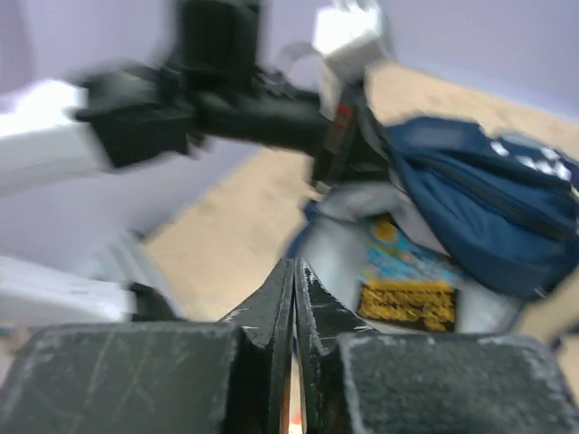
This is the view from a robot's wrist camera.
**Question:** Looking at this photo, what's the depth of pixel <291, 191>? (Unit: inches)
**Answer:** Close to 27.4 in.

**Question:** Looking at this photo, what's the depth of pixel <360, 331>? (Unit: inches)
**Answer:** Close to 3.1 in.

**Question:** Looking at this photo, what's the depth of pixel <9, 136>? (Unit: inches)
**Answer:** Close to 9.4 in.

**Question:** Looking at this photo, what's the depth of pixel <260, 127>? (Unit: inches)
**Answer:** Close to 11.2 in.

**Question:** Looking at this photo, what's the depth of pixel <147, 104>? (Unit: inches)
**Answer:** Close to 9.9 in.

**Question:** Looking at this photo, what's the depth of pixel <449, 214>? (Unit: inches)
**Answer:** Close to 11.3 in.

